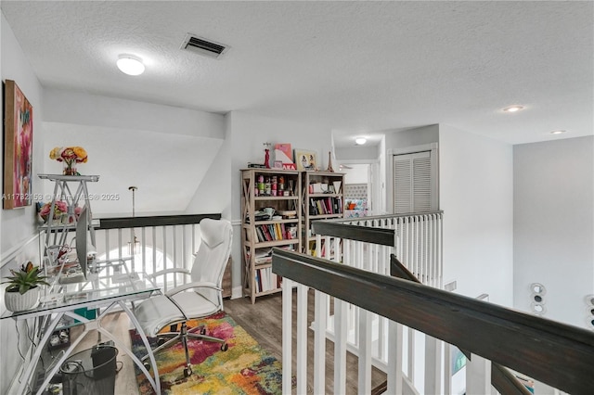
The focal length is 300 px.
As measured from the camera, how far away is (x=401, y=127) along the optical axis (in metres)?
4.68

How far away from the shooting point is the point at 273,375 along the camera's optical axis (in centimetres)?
215

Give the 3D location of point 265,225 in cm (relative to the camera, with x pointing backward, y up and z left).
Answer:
(-376, -35, 39)

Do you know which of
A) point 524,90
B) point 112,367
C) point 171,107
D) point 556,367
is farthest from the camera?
point 171,107

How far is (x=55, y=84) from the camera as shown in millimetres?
2783

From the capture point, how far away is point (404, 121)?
4.31 m

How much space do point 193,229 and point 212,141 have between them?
3.68ft

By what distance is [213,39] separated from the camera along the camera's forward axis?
1.99 meters

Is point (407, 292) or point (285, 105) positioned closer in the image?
point (407, 292)

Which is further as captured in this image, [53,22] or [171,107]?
[171,107]

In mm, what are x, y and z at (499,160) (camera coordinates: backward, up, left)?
(-5637, 681, -3769)

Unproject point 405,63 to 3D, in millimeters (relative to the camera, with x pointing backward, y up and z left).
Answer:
(-2363, 1045, -842)

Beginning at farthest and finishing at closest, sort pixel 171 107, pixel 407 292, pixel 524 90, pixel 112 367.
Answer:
pixel 171 107
pixel 524 90
pixel 112 367
pixel 407 292

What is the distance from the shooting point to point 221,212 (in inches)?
153

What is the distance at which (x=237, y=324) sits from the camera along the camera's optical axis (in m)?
2.97

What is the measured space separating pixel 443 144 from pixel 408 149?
548 mm

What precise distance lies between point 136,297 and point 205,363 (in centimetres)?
93

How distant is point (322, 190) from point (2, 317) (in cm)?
342

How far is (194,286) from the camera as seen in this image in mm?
2201

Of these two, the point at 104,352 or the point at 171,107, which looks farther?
the point at 171,107

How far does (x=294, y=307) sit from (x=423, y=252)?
6.36 ft

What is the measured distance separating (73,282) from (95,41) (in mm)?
1555

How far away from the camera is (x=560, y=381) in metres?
0.51
